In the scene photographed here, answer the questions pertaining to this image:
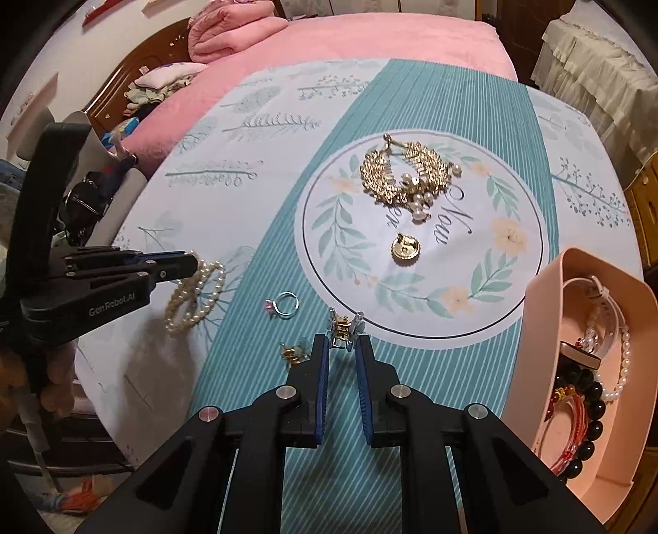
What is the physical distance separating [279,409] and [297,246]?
5.41 inches

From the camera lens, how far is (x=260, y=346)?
16.7 cm

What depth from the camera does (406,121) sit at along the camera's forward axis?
0.221m

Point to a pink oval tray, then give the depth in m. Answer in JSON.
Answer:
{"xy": [546, 295], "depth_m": 0.108}

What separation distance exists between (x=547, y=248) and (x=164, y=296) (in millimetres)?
342

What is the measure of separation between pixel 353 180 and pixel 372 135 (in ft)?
0.217

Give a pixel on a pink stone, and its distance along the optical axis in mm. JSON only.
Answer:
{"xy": [284, 306], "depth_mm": 173}

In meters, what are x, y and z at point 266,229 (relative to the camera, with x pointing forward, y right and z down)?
(0.201, -0.060, -0.044)

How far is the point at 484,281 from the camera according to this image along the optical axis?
15.1cm

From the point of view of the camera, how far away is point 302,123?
251 mm

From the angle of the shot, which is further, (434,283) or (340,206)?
(340,206)

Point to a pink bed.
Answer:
(370, 41)

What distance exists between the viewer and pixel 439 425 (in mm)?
60

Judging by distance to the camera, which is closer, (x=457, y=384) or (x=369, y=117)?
(x=457, y=384)

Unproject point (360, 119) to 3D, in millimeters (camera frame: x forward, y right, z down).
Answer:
(234, 23, -179)

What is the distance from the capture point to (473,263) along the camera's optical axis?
156mm

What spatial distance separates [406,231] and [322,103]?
222 mm

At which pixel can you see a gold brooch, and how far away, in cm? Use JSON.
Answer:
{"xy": [404, 248], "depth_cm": 16.7}

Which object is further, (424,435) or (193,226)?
(193,226)

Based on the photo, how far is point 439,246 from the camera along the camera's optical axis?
16.6cm

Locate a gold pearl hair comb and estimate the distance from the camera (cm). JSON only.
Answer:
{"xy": [407, 180], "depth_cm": 18.8}

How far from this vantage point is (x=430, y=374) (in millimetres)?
139
